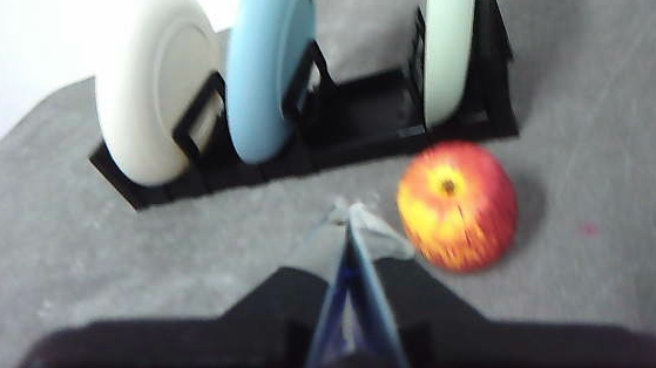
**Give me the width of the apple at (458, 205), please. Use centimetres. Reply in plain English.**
The real-world width of the apple at (458, 205) is close to 6.9 cm.

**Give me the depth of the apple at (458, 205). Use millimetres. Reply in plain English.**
From where the picture was taken, the apple at (458, 205) is about 302 mm away.

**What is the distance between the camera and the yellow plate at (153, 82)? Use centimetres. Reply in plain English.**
The camera is separated from the yellow plate at (153, 82) by 46.7 cm.

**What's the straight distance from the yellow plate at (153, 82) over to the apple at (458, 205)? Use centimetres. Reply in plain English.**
The direct distance between the yellow plate at (153, 82) and the apple at (458, 205) works out to 29.9 cm.

